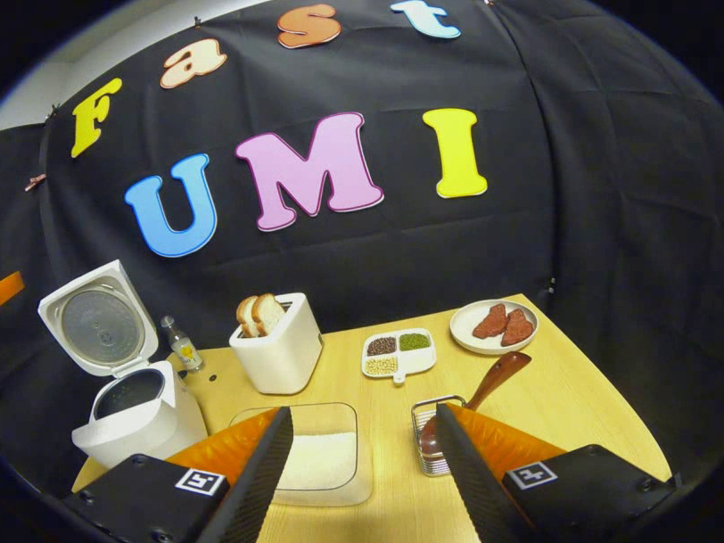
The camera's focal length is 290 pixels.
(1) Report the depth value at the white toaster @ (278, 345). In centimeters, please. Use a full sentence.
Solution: The estimated depth of the white toaster @ (278, 345) from the camera is 49.7 cm.
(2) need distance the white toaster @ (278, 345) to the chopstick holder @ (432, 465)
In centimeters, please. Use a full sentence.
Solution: In the real scene, the white toaster @ (278, 345) and the chopstick holder @ (432, 465) are separated by 35.5 cm, point to point.
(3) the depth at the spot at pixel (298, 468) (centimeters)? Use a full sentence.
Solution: Seen from the camera, the spot at pixel (298, 468) lies at a depth of 33.3 cm.
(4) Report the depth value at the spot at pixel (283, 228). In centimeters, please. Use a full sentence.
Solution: The spot at pixel (283, 228) is at a depth of 73.9 cm.
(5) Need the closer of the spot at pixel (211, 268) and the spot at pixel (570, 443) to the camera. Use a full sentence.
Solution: Looking at the spot at pixel (211, 268) and the spot at pixel (570, 443), the camera sits closer to the spot at pixel (570, 443).
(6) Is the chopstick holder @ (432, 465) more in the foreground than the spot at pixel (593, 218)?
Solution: Yes.
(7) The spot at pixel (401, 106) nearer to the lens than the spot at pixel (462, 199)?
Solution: Yes.
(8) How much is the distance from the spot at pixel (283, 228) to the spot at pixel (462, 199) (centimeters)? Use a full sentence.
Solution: In the real scene, the spot at pixel (283, 228) and the spot at pixel (462, 199) are separated by 50.0 cm, point to point.
